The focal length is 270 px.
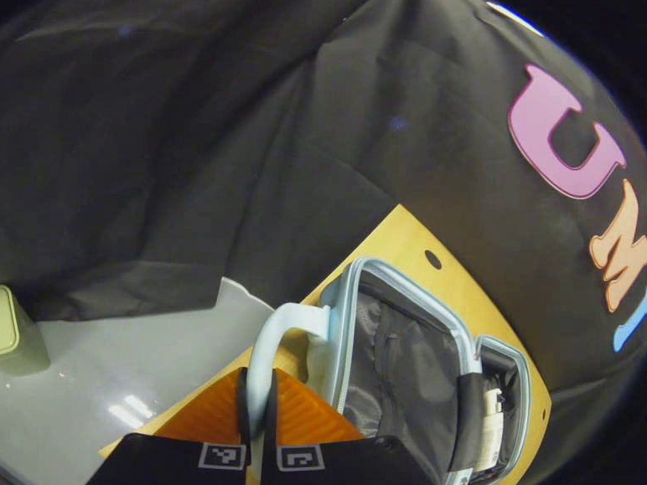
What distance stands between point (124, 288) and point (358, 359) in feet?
2.119

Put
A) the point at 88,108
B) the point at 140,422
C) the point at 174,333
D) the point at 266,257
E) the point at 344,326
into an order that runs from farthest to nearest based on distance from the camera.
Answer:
the point at 266,257 > the point at 174,333 > the point at 140,422 > the point at 88,108 > the point at 344,326

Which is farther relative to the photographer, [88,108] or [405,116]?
[405,116]

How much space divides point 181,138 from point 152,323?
61.0cm

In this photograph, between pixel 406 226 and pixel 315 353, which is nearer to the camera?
pixel 315 353

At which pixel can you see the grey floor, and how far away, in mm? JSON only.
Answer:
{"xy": [106, 393], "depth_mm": 418}

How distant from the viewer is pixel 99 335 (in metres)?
0.512

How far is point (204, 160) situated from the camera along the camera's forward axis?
19.49 inches

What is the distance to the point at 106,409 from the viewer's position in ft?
1.264

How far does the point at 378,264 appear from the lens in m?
0.243

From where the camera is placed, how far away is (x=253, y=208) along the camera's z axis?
29.12 inches

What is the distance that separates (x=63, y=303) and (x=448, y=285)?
3.005 feet

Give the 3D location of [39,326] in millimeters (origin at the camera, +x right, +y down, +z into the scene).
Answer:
(-774, 251, 388)

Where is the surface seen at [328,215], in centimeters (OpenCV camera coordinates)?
(1.4, -8.3, 73.3)

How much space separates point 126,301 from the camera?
1.867 ft

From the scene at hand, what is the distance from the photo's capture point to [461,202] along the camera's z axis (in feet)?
1.884

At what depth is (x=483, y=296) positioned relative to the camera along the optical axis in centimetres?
59.1

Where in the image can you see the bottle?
[489, 439]

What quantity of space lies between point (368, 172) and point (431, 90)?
290 millimetres
